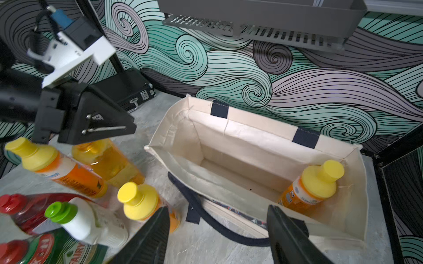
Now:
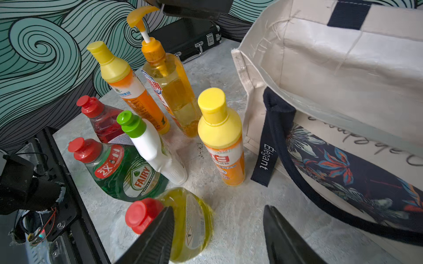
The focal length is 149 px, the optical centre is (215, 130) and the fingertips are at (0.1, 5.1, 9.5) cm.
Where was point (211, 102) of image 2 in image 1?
[126, 195]
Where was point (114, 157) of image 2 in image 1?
[42, 249]
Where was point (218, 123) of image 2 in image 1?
[137, 204]
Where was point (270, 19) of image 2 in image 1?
[175, 111]
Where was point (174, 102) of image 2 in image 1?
[107, 173]
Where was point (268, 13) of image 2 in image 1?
[173, 107]
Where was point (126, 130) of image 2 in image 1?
[55, 220]
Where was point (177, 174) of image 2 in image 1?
[115, 238]
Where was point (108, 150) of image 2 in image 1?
[35, 243]
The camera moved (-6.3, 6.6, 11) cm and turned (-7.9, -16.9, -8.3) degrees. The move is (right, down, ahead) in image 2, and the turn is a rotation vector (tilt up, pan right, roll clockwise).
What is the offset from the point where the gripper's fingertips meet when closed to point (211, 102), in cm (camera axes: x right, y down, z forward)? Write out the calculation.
Match in image 1: (126, 195)
Lens distortion: small, but non-square pixels can throw off triangulation
Depth: about 14.1 cm
Right of the camera: about -0.3 cm
Down from the camera: about -2.5 cm
Offset = (right, down, depth) - fingertips = (-0.3, -2.5, 14.1) - (0.1, 5.1, 9.5) = (-0.4, -7.6, 4.6) cm
Is that point where the fingertips would close? no
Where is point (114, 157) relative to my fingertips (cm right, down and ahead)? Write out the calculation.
Match in image 1: (42, 249)
Lens distortion: small, but non-square pixels can throw off triangulation
Depth: about 22.4 cm
Right of the camera: about -15.3 cm
Down from the camera: about 3.8 cm
Offset = (right, down, depth) - fingertips = (-15.3, 3.8, 22.4) - (0.1, 5.1, 9.5) = (-15.4, -1.3, 12.9) cm
Is that point where the fingertips would close? no
